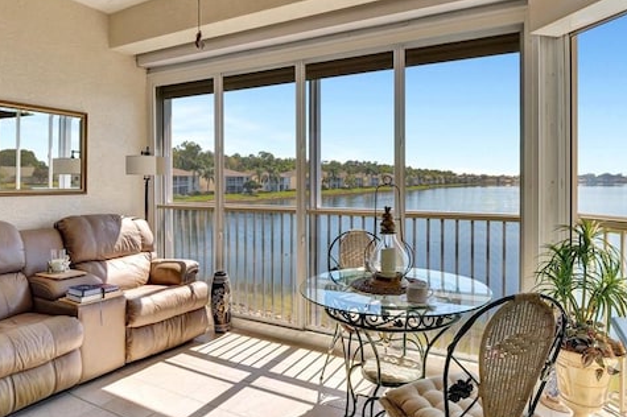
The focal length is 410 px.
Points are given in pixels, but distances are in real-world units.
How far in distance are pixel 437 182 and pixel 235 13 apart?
2147mm

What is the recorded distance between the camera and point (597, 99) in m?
2.51

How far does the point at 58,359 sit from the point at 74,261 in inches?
41.8

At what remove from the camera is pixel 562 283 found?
92.3 inches

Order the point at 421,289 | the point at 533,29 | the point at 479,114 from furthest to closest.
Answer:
the point at 479,114 → the point at 533,29 → the point at 421,289

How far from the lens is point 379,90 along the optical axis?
341cm

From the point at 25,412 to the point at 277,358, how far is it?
164 cm

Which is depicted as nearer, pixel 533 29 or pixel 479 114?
pixel 533 29

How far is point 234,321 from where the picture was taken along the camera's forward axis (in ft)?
13.9

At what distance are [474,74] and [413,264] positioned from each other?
60.4 inches

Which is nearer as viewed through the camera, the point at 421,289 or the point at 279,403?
the point at 421,289

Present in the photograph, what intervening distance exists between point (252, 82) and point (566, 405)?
11.8ft

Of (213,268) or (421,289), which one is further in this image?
(213,268)

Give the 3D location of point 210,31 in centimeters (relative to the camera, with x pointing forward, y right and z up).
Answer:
(368, -93, 162)

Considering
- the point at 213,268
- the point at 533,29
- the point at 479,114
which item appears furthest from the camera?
the point at 213,268

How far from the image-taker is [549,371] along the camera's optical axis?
1537mm

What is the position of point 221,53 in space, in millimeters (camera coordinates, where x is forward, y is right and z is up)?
(4131, -932, 1584)

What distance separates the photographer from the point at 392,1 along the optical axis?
3.00 m

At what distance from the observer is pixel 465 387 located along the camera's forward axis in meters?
1.72

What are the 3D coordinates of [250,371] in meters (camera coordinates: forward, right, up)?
(3.18, -0.47, -1.22)

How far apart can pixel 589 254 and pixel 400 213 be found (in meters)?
1.35

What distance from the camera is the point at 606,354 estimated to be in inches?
85.3

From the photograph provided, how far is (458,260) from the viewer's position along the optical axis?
3276 millimetres
